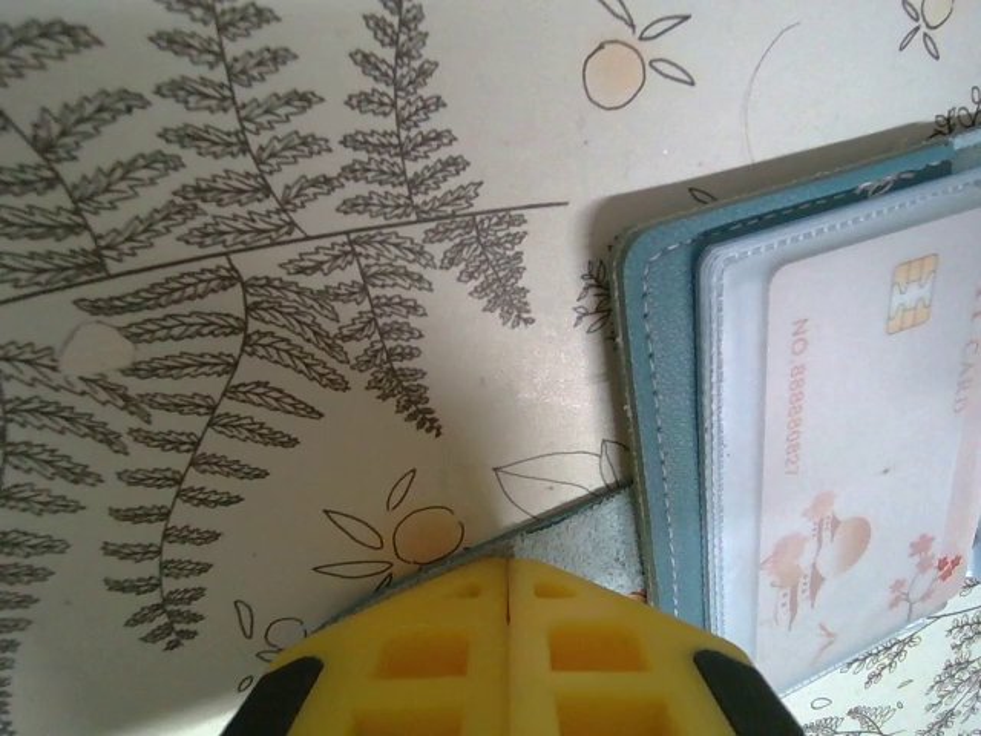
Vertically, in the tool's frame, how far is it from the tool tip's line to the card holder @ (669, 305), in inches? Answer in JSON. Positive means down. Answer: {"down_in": -1.7}
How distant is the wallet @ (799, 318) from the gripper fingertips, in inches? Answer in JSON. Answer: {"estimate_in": 2.4}
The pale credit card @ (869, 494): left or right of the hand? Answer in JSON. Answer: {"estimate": "right"}
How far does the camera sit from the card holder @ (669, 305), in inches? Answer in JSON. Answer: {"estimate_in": 3.2}
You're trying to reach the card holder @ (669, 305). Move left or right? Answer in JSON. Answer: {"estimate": "right"}
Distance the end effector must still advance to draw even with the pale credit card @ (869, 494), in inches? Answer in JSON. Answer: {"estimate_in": 0.6}
